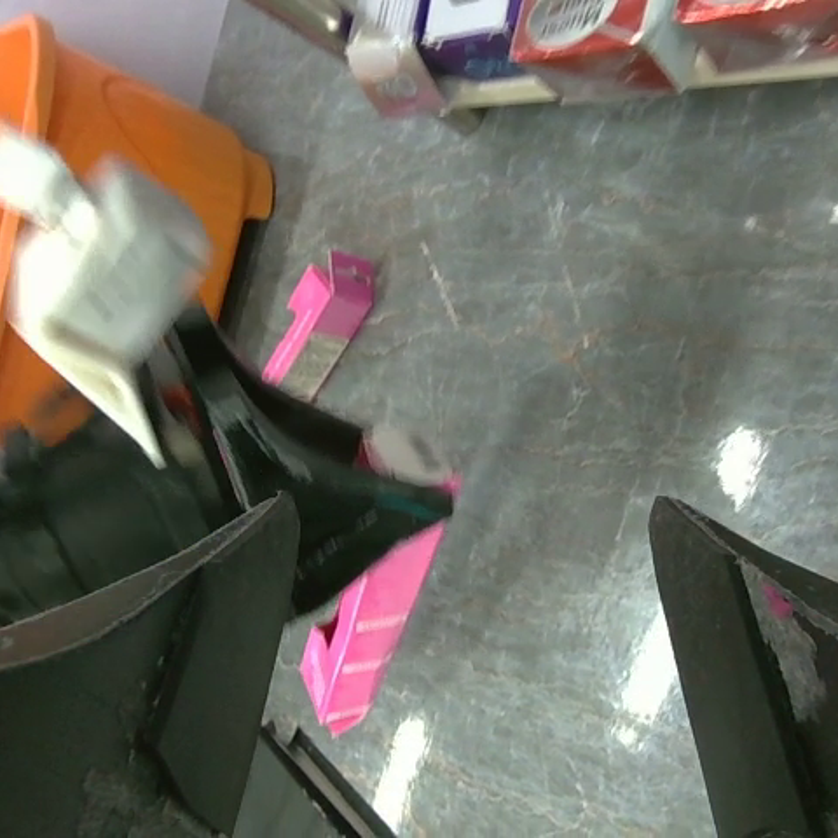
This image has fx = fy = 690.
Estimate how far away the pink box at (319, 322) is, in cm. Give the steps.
Actual span ≈ 4.4 cm
Endpoints: (288, 305), (349, 338)
Apparent span = √((349 − 288)² + (338 − 305)²) = 69 px
Depth = focal length × actual span / apparent span = 690 × 4.4 / 69 = 44.0 cm
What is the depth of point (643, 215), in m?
0.333
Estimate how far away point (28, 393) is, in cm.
44.4
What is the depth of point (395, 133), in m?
0.453
